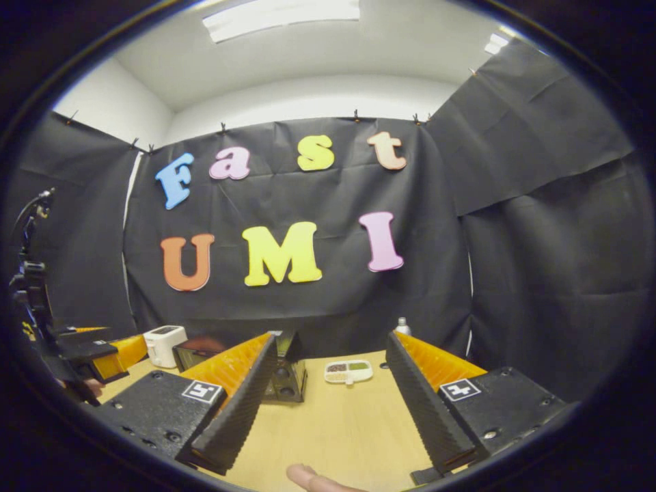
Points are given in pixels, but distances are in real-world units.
Input: The spot at pixel column 408, row 238 from the spot at pixel column 361, row 362, distance?
Output: Best guess: 647 mm.
Input: need distance the spot at pixel column 284, row 216 to the spot at pixel column 290, row 287
Output: They're about 359 mm apart.
Input: Order the spot at pixel column 408, row 238 and the spot at pixel column 361, row 362 by distance to the camera: which is closest?
Output: The spot at pixel column 361, row 362 is in front.
Input: How far does the camera sit from the spot at pixel column 494, row 309?
Output: Estimated at 742 mm.
Input: depth of the spot at pixel column 504, row 262
Output: The camera is 702 mm from the spot at pixel column 504, row 262.
